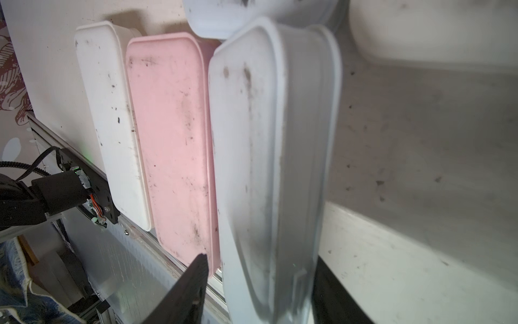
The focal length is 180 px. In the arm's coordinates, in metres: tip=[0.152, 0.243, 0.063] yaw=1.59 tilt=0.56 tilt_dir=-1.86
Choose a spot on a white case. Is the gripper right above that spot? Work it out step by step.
White case: at (101, 38)
Where the gripper would land: (294, 211)
Error right in the picture ≈ -0.168 m
Error up in the picture ≈ 0.123 m
Picture right, in the arm's axes = (cos(yaw), sin(yaw)) = (cos(1.59), sin(1.59)) = (-0.019, 1.000)
Picture up, in the arm's axes = (-sin(yaw), cos(yaw)) = (-1.000, -0.019)
Move = error right × picture right + error up × picture up = -0.168 × (-0.019, 1.000) + 0.123 × (-1.000, -0.019) = (-0.120, -0.170) m
Target = tip + move = (0.152, 0.243) + (-0.120, -0.170) = (0.032, 0.073) m
Distance to move = √((-0.120)² + (-0.170)²) = 0.208 m
Lined up (within 0.02 m)? 0.208 ≥ 0.02, so no
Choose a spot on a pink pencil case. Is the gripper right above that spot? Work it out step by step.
Pink pencil case: at (166, 60)
Where the gripper would land: (294, 211)
Error right in the picture ≈ -0.087 m
Error up in the picture ≈ 0.101 m
Picture right, in the arm's axes = (cos(yaw), sin(yaw)) = (cos(1.59), sin(1.59)) = (-0.019, 1.000)
Picture up, in the arm's axes = (-sin(yaw), cos(yaw)) = (-1.000, -0.019)
Move = error right × picture right + error up × picture up = -0.087 × (-0.019, 1.000) + 0.101 × (-1.000, -0.019) = (-0.099, -0.089) m
Target = tip + move = (0.152, 0.243) + (-0.099, -0.089) = (0.053, 0.154) m
Distance to move = √((-0.099)² + (-0.089)²) = 0.133 m
Lined up (within 0.02 m)? 0.133 ≥ 0.02, so no
